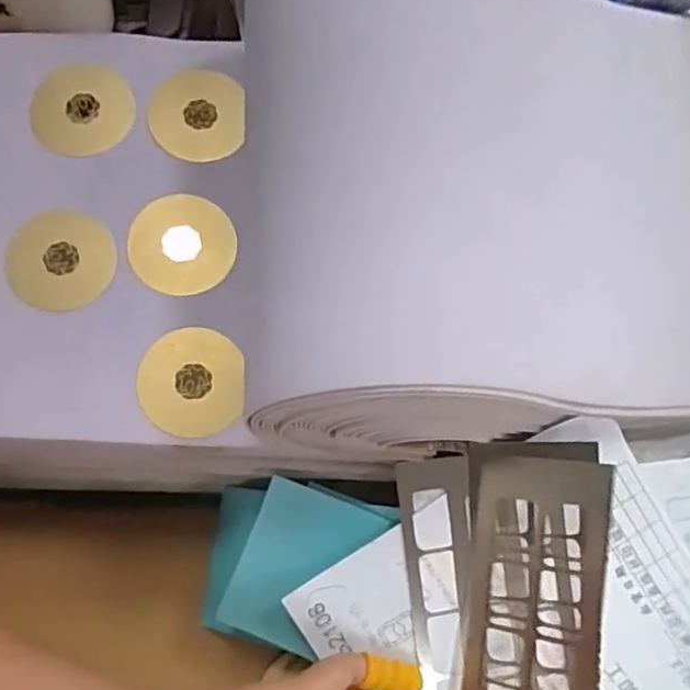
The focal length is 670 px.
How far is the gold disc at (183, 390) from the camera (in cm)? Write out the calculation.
Opposite edges: (192, 327), (191, 440)
True size: about 6.1 cm
Size in the image = sqrt((192 - 191)^2 + (440 - 327)^2) = 113 px
Distance from the camera = focal length * true size / size in the image = 670 * 6.1 / 113 = 36.2 cm
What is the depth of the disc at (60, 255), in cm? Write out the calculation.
Opposite edges: (4, 261), (117, 261)
True size: about 6.3 cm
Size in the image = 117 - 4 = 113 px
Distance from the camera = focal length * true size / size in the image = 670 * 6.3 / 113 = 37.4 cm
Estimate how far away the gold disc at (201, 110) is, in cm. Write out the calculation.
Opposite edges: (146, 116), (245, 116)
True size: about 5.8 cm
Size in the image = 245 - 146 = 99 px
Distance from the camera = focal length * true size / size in the image = 670 * 5.8 / 99 = 39.3 cm
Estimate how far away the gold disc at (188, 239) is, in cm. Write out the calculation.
Opposite edges: (126, 245), (237, 245)
True size: about 6.2 cm
Size in the image = 237 - 126 = 111 px
Distance from the camera = focal length * true size / size in the image = 670 * 6.2 / 111 = 37.4 cm
